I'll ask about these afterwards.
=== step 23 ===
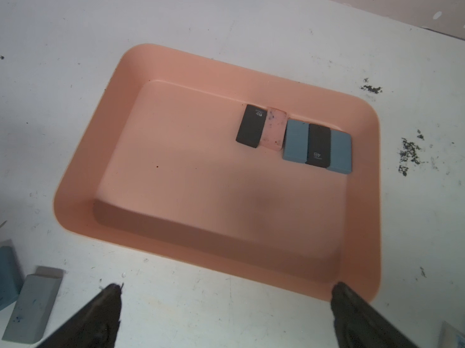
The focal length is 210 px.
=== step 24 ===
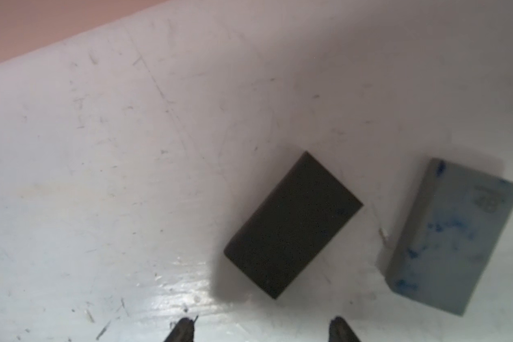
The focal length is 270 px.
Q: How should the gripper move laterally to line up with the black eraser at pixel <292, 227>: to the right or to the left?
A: right
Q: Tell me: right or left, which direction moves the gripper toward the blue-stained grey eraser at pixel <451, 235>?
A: right
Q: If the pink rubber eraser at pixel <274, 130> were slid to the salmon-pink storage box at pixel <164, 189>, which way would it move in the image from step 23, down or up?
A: down
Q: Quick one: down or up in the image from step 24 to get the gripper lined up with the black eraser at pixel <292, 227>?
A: up
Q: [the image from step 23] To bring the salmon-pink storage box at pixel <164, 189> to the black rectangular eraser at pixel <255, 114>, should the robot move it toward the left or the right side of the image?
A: right
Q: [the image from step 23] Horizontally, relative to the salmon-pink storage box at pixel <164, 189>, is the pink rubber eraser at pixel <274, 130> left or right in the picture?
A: right
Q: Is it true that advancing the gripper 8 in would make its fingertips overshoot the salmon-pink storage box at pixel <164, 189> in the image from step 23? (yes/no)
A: yes
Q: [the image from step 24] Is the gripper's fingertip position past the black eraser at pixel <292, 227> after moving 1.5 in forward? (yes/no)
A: yes
